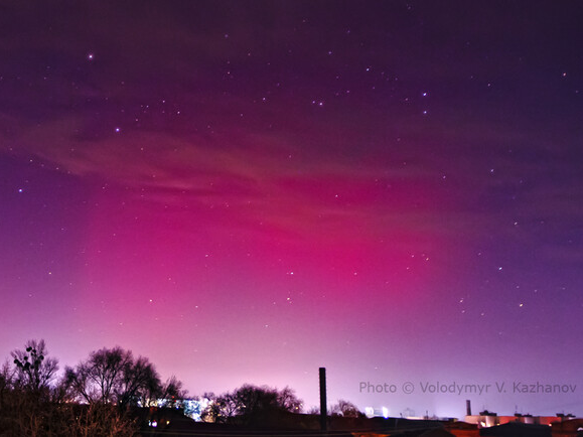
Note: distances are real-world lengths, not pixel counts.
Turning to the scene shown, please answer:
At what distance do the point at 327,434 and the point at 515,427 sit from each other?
21069mm

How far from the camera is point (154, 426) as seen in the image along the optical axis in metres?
63.5

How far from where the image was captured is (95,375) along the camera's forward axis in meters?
73.9

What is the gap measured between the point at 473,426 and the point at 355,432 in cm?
1079

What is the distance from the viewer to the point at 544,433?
60108 mm

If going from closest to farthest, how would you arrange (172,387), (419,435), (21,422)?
(21,422), (419,435), (172,387)

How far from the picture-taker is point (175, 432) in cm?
5585

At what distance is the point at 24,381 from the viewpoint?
46.8 meters

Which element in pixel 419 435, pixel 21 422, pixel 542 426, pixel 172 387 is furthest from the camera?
pixel 172 387

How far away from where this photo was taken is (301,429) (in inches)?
2505

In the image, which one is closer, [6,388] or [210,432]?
[6,388]

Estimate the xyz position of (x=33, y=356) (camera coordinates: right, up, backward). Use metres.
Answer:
(-22.36, -12.01, -57.11)

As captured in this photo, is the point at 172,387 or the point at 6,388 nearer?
the point at 6,388

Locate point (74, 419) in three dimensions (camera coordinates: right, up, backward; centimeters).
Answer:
(-903, -834, -2734)

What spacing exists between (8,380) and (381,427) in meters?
39.4

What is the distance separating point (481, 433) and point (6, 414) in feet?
159

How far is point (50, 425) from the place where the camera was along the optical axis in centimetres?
2932

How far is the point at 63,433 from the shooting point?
28.3m

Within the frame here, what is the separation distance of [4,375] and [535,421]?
62073 mm

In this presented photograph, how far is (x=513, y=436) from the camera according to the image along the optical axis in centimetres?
6264

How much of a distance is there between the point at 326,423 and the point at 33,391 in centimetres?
3111

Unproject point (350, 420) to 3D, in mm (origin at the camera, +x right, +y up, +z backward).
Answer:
(6081, -20664, -67371)

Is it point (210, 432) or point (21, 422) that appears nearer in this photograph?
point (21, 422)
